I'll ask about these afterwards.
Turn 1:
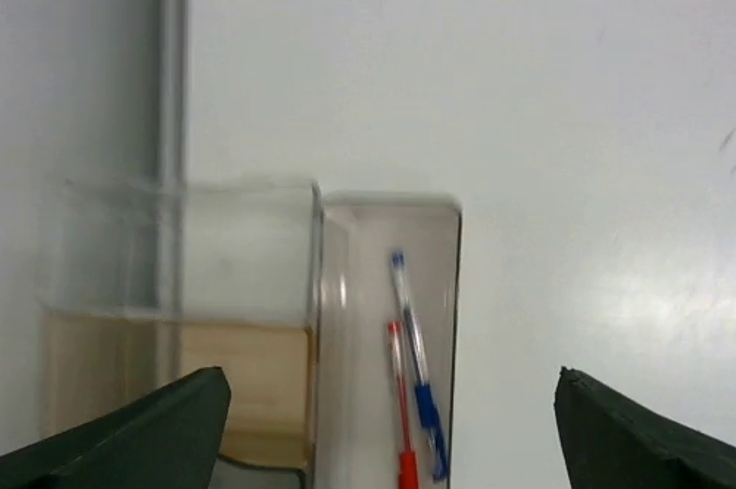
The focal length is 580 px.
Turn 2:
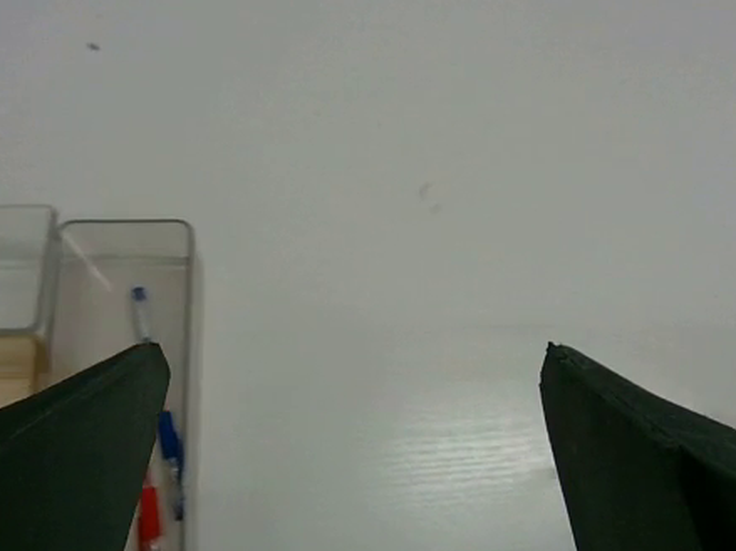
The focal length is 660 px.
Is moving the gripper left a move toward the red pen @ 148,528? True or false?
true

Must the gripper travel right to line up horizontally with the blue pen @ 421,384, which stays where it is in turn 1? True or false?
true

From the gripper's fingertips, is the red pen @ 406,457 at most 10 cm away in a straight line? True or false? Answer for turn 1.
false

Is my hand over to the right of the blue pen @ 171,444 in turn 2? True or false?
true

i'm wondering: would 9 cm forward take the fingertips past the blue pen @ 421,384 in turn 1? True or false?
false

